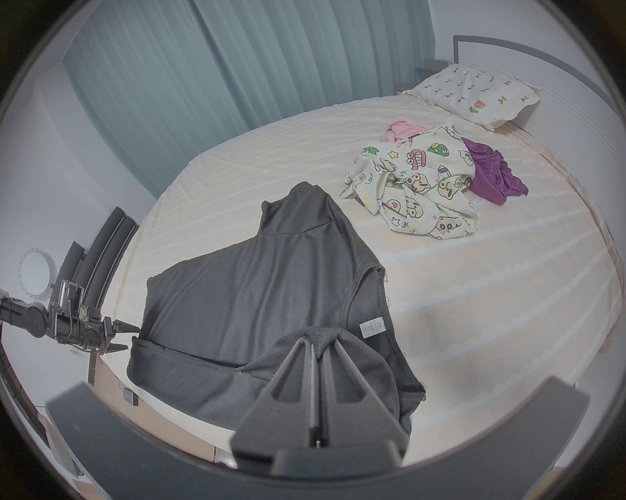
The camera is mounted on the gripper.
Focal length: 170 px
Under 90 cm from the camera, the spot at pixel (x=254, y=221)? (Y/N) Y
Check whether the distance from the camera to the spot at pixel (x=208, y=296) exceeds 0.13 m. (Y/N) Y
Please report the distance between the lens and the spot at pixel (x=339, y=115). 69.1 cm
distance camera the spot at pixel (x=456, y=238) 23.3 cm
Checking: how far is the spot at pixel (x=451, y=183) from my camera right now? 22.9 cm
